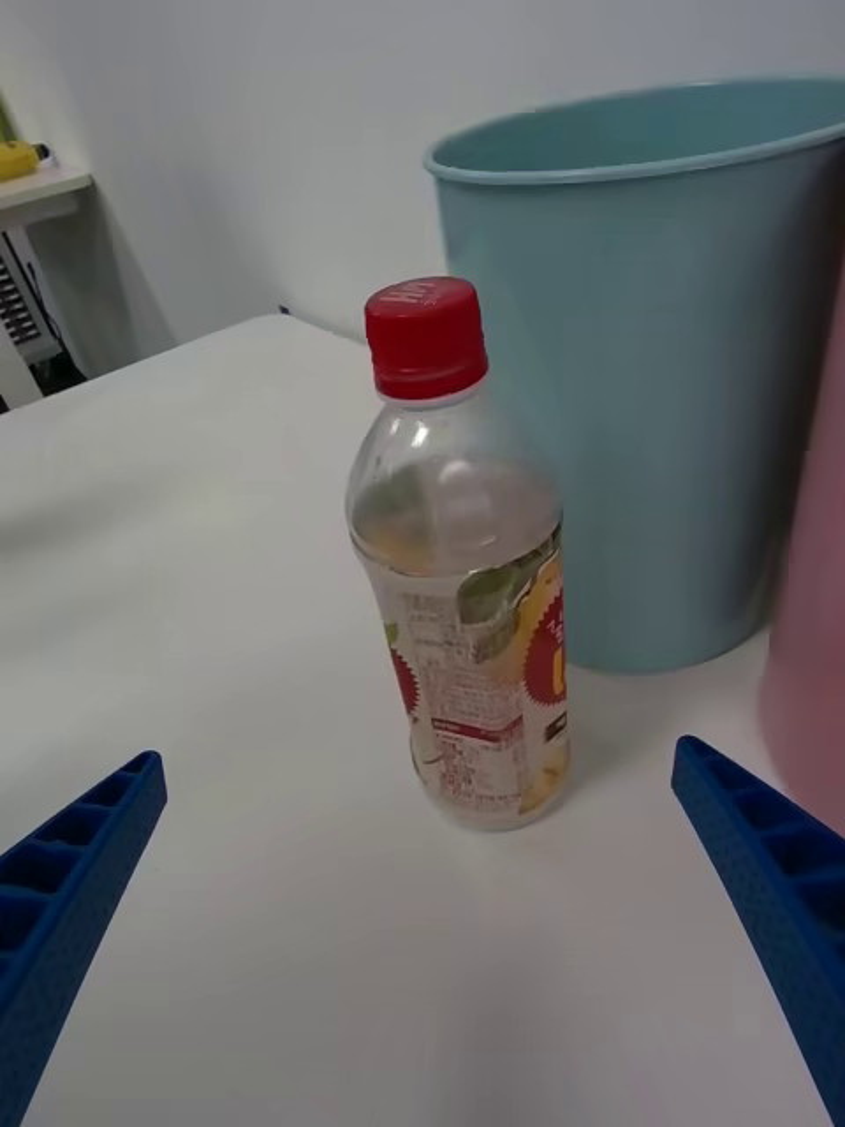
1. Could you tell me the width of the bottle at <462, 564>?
about 5.9 cm
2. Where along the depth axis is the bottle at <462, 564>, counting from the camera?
about 19.5 cm
